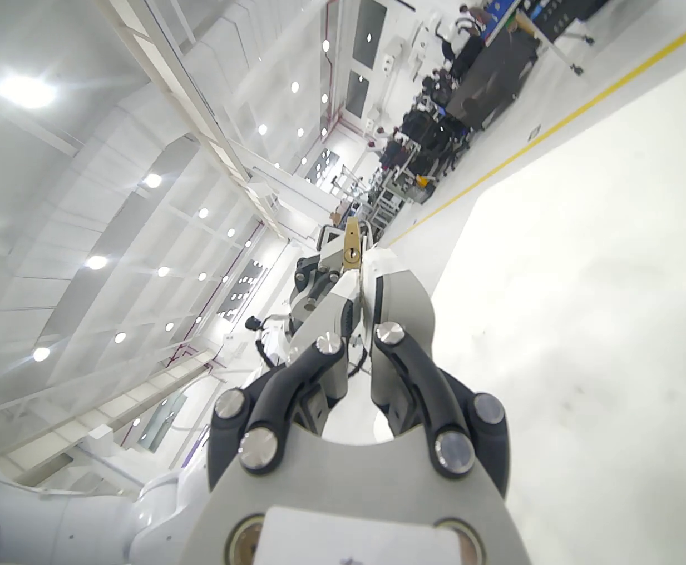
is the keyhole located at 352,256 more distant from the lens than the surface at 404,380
Yep

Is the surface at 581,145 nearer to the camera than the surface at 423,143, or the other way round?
The surface at 581,145

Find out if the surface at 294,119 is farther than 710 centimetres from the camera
Nope

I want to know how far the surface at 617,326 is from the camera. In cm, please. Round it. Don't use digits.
Twenty-one centimetres

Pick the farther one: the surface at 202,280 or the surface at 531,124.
The surface at 202,280

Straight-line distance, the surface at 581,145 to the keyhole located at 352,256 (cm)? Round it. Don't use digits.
Forty-two centimetres

